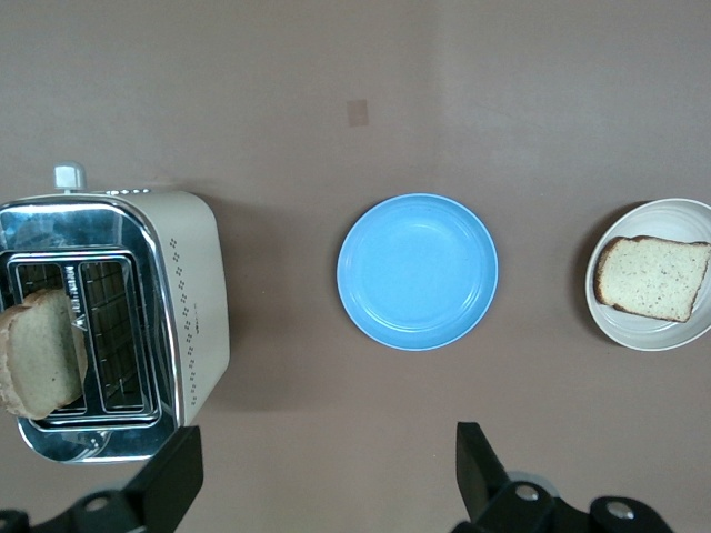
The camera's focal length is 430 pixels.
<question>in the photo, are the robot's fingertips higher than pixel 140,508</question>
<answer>Yes.</answer>
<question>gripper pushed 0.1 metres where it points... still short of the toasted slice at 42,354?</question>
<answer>yes</answer>
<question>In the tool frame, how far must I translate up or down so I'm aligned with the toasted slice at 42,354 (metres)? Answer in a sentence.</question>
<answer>The gripper's vertical error to the toasted slice at 42,354, expressed in its own frame, is 0.025 metres down.</answer>
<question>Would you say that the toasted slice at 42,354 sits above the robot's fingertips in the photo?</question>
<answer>Yes.</answer>
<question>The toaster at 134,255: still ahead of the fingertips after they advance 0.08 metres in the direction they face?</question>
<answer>yes</answer>
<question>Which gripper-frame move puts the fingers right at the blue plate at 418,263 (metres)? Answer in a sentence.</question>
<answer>Reaching the blue plate means the fingers travel 0.084 metres to the right, 0.038 metres up and 0.383 metres forward.</answer>
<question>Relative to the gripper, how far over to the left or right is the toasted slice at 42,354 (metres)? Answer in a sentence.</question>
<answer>Seen from the wrist camera, the toasted slice at 42,354 is offset from the fingertips by 0.255 metres to the left.</answer>
